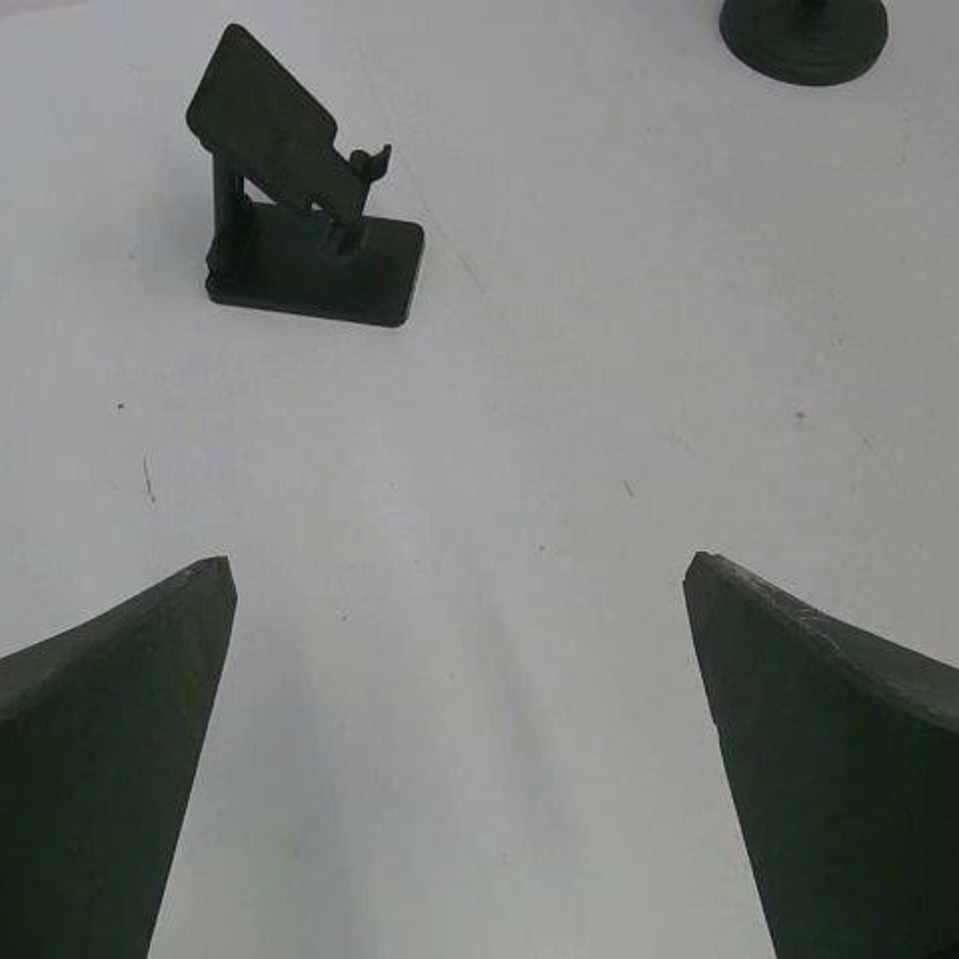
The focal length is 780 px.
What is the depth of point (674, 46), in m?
0.533
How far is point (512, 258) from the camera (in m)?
0.451
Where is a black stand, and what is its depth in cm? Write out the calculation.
Location: (802, 40)
Edges: (728, 42), (884, 42)
Apparent span = 884 - 728 = 156 px
True span ~ 10.3 cm
Distance from the camera = focal length * true span / apparent span = 780 * 10.3 / 156 = 51.5 cm
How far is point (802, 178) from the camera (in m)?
0.482
